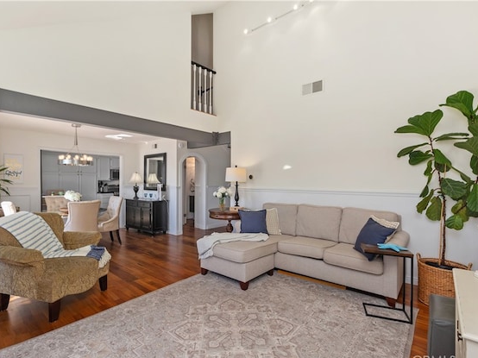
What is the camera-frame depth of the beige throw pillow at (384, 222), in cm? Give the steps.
Edges: (369, 217), (399, 226)
Actual size parallel to the image plane: about 35.3 cm
Size in pixels = sqrt((399 - 369)^2 + (226 - 217)^2) = 31 px
Focal length: about 250 px
Depth = focal length * actual size / size in pixels = 250 * 35.3 / 31 = 284.7 cm
